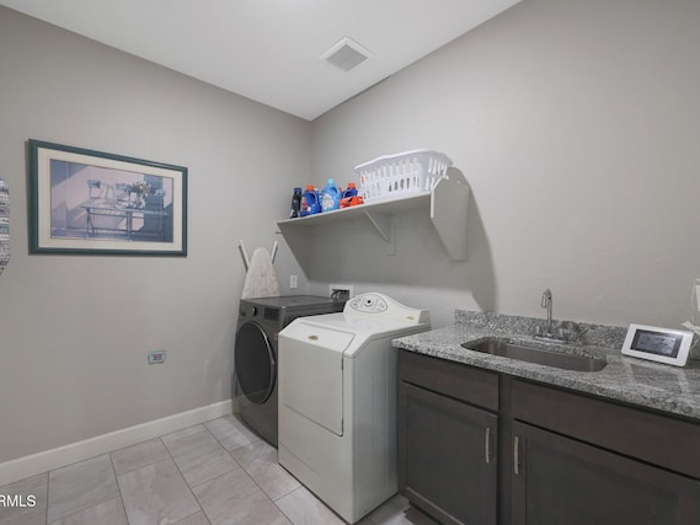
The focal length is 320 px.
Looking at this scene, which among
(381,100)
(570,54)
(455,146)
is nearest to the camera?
(570,54)

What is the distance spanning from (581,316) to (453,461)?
895 mm

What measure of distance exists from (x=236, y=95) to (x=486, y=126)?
195cm

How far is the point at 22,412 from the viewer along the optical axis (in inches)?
68.6

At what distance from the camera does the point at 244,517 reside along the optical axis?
4.98 ft

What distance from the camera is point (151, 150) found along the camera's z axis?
219cm

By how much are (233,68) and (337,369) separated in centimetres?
216

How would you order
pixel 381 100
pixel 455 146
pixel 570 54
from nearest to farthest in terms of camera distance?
pixel 570 54 → pixel 455 146 → pixel 381 100

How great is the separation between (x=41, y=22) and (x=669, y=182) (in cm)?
327

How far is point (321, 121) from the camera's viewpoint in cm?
301

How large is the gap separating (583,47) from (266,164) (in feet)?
7.30

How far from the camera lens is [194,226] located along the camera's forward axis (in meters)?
2.39

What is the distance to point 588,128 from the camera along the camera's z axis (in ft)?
4.98

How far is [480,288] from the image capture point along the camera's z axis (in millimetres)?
1885

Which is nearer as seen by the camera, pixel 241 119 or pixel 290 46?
pixel 290 46

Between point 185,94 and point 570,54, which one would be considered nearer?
point 570,54

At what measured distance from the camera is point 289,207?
298 centimetres

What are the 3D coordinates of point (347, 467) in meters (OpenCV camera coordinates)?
(-0.01, 0.95, 1.49)

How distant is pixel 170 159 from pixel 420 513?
265cm

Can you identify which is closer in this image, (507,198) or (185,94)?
(507,198)

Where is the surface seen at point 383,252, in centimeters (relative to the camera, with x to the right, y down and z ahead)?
(25, -7, 243)

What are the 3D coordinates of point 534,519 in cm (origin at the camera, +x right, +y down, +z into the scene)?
(63, 88, 112)

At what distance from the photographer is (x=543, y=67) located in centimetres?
166
